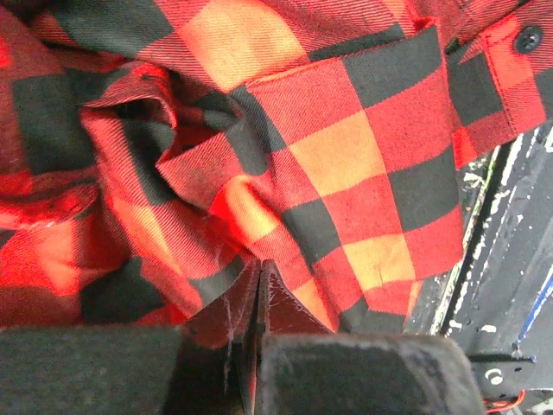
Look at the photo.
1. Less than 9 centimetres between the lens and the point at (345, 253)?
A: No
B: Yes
A
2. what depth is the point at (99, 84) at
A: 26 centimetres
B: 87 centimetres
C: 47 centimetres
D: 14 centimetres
D
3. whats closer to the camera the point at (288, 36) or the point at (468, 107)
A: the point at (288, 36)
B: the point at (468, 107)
A
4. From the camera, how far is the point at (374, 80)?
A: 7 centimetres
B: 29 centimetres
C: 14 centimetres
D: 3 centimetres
C
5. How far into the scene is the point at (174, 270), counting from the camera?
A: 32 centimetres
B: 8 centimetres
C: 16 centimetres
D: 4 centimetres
C
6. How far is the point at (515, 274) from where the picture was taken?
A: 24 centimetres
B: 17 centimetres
A
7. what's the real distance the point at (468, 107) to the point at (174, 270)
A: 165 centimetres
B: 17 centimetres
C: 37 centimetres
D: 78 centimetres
B
